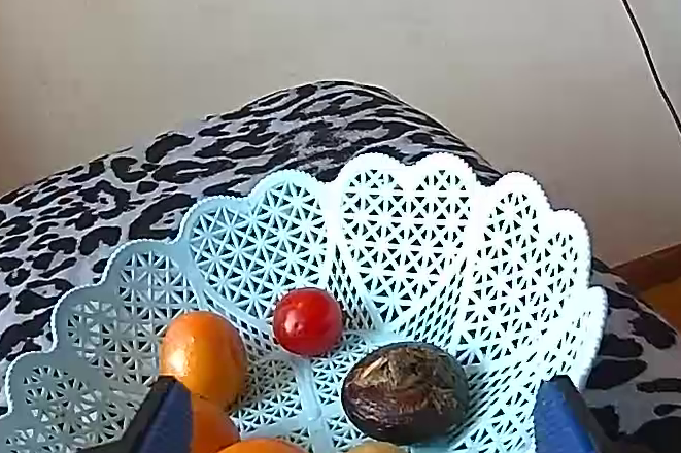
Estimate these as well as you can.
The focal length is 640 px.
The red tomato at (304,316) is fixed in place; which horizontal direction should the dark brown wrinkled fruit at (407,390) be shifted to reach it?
left
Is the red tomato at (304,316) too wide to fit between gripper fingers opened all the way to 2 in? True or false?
false
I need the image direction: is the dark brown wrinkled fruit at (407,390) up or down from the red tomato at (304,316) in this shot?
down
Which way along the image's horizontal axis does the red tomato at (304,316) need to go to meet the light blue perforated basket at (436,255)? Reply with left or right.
right
